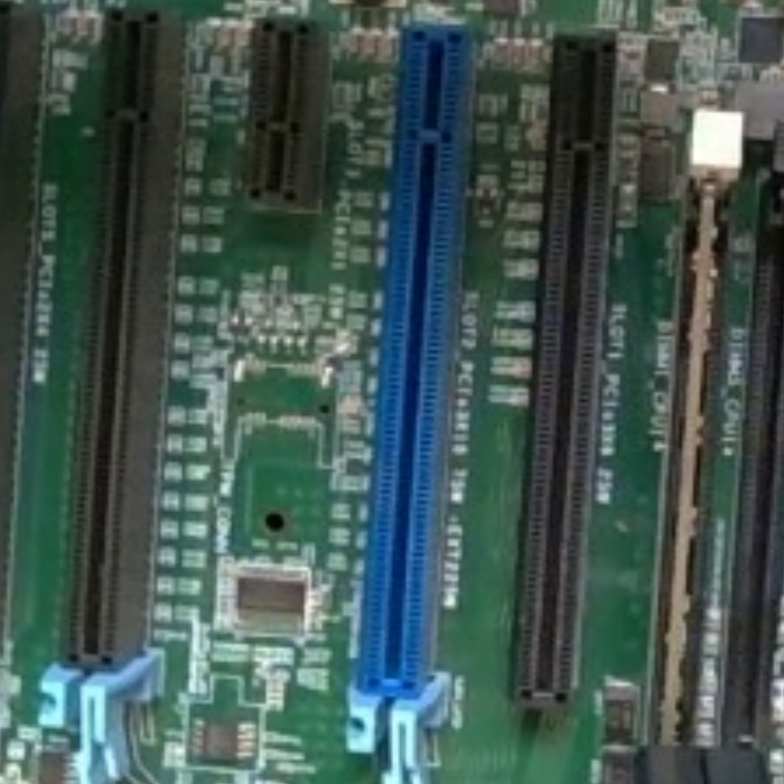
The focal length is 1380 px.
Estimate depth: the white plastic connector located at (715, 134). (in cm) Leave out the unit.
17.5
